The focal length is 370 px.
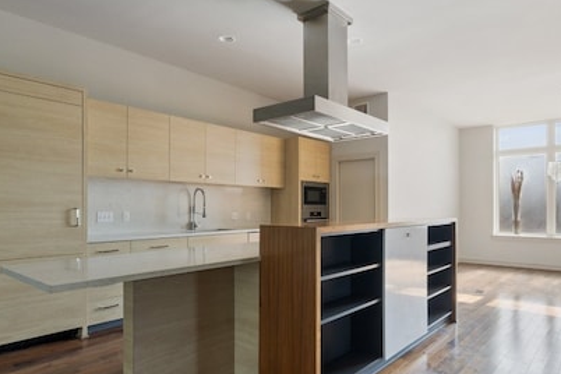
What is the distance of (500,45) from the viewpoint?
12.4 ft

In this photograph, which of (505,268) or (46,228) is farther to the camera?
(505,268)

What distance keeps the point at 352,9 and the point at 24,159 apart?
2974 millimetres

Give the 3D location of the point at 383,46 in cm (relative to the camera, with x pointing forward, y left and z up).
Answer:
(397, -112, 148)

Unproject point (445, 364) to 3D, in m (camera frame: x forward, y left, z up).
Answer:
(2.63, -1.28, -1.38)

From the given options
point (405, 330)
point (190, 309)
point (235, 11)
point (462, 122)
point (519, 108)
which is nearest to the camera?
point (190, 309)

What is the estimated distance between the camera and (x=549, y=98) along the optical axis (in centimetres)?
549

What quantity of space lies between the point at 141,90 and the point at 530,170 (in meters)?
7.00

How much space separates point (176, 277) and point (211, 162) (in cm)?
266

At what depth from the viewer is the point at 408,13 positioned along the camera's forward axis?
3284 mm

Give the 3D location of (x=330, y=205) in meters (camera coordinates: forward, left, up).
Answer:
(6.09, -0.85, -0.33)

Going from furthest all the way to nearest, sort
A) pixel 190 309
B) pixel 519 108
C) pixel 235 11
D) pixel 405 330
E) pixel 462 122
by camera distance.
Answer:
1. pixel 462 122
2. pixel 519 108
3. pixel 235 11
4. pixel 405 330
5. pixel 190 309

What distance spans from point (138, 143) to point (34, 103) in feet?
3.21

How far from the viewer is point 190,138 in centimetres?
455

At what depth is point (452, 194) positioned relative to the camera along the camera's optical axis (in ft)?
24.5

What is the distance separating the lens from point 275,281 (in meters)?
2.21

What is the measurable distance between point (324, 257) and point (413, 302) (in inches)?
39.2

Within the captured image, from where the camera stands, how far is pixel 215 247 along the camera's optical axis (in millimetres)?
2691

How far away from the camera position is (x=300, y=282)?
2.07 meters

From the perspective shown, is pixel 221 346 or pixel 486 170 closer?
pixel 221 346

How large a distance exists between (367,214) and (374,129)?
2.61 m

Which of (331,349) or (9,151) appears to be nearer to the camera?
(331,349)

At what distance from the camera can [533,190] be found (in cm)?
682
